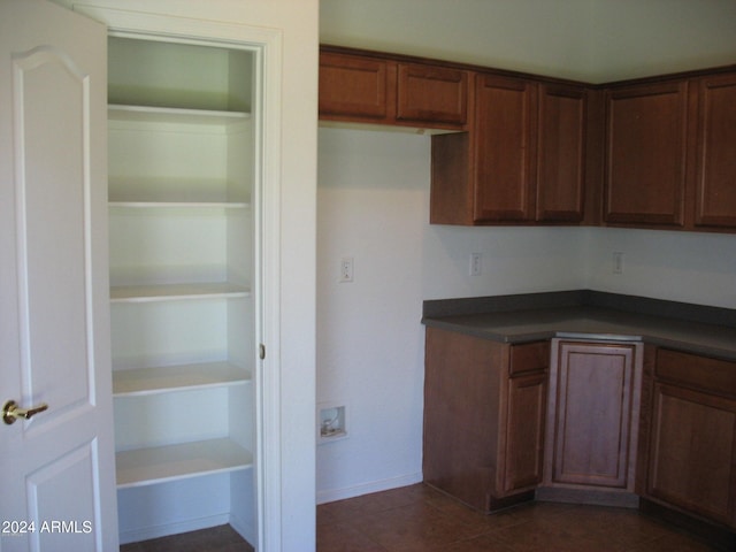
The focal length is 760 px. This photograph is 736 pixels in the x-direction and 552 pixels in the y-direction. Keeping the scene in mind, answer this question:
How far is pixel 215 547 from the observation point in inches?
121

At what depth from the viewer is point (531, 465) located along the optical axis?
3.42m

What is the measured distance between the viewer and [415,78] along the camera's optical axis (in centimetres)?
315

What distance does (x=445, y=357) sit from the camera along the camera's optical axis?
359 centimetres

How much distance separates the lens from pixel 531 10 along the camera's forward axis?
385cm

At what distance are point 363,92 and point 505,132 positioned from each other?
2.49 feet

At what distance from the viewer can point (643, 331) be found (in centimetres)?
335

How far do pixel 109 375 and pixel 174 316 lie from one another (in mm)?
681

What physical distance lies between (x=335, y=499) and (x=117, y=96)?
2.03 meters

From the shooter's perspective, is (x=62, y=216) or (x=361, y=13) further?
(x=361, y=13)

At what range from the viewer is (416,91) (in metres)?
3.16

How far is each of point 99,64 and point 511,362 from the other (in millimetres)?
2008

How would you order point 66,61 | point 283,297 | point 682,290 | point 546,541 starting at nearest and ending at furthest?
1. point 66,61
2. point 283,297
3. point 546,541
4. point 682,290

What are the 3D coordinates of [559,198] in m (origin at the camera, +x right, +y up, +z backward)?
(0.93, 0.38, -3.68)

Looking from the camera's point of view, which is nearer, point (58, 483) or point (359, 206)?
point (58, 483)

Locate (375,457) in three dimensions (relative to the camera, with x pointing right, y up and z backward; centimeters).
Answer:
(4, -88, -366)

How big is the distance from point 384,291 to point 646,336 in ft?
3.88

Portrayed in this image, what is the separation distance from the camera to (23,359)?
6.52 ft

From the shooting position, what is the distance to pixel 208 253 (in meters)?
3.11

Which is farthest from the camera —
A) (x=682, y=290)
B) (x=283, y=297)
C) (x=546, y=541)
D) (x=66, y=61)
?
(x=682, y=290)

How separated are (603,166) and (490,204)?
0.72 m

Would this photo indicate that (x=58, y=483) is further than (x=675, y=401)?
No

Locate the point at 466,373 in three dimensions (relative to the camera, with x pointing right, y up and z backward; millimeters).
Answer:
(449, -443, -3457)
